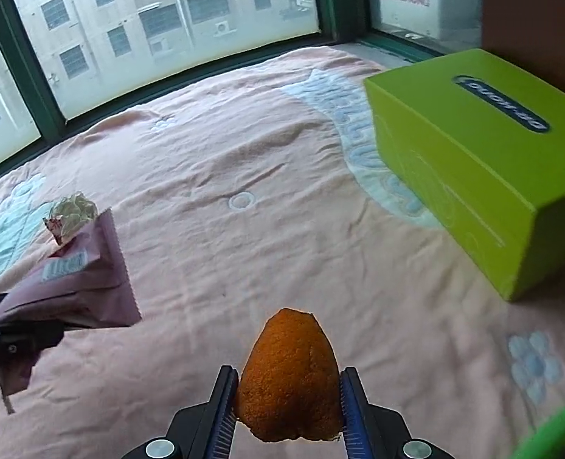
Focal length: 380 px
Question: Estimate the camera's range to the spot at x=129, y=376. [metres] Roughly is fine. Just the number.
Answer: 0.23

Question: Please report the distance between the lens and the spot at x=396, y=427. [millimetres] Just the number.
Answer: 83

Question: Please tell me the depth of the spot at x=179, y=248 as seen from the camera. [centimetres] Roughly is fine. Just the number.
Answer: 32

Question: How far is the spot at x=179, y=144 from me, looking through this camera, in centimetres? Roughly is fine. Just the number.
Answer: 47

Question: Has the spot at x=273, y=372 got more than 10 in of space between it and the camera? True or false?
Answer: False

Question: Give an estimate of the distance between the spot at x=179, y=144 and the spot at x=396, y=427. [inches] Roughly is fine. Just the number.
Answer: 18

